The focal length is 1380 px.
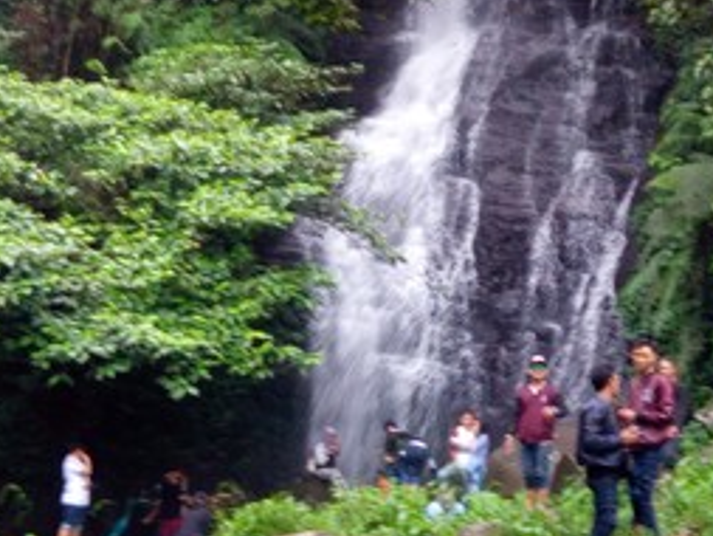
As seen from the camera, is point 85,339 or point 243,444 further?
point 243,444

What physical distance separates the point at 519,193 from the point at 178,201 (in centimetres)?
593

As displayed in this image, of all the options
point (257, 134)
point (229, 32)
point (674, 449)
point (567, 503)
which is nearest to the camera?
point (567, 503)

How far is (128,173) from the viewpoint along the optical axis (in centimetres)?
1538

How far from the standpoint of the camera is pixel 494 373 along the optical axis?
1765 centimetres

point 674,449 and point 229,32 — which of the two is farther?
point 229,32

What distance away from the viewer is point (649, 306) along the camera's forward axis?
606 inches

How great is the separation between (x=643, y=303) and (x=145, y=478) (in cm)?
712

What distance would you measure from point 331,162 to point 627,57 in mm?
6843

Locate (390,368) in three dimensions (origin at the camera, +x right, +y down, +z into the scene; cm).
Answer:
(46, 129, 1803)

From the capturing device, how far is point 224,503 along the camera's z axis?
1602cm

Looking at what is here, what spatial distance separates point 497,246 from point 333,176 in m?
3.26

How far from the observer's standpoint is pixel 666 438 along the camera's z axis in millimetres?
8883

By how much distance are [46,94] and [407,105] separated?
732cm

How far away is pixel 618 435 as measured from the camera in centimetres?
888

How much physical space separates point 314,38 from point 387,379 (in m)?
6.18

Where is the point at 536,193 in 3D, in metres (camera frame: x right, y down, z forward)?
(2.54, -1.05, 19.19)

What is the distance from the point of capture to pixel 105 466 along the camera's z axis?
18530mm

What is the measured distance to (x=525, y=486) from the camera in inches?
484

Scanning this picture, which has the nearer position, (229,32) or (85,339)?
(85,339)

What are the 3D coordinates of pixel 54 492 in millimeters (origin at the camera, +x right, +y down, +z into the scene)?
(-3825, 2849, 18389)

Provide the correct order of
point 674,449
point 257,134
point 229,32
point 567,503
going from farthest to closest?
point 229,32 > point 257,134 > point 674,449 > point 567,503

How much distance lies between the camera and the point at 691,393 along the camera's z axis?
1530 centimetres
